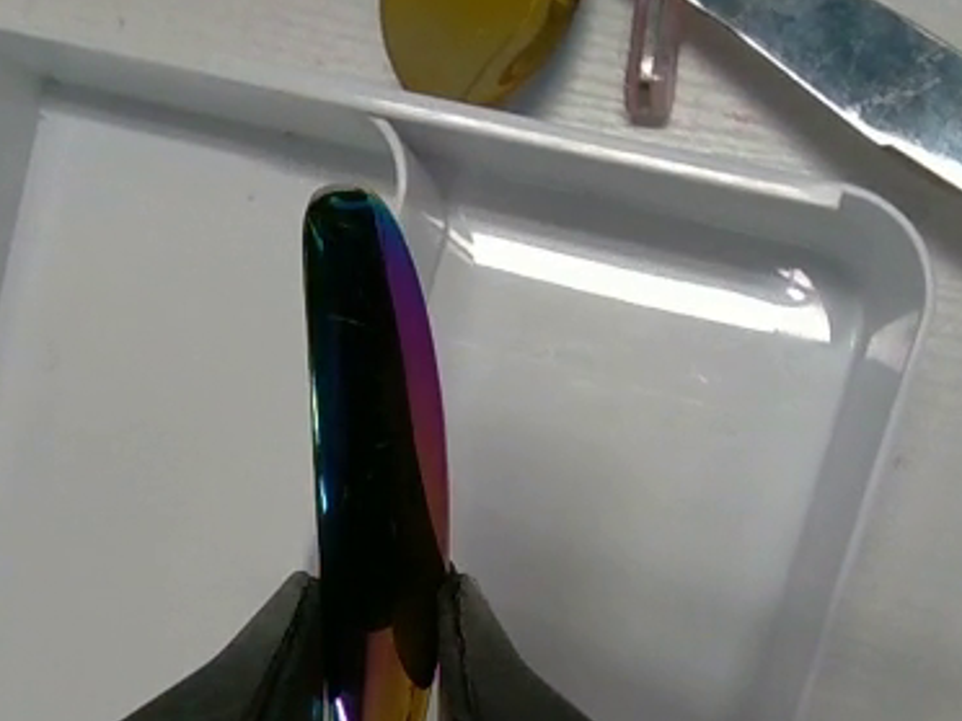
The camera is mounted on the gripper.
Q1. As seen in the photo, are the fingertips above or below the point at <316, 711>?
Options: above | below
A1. above

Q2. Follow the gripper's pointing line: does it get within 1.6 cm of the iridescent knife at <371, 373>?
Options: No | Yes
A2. No

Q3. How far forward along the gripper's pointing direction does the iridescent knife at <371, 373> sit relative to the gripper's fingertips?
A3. 0.7 cm

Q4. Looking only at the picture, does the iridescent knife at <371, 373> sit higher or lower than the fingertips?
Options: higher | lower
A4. higher

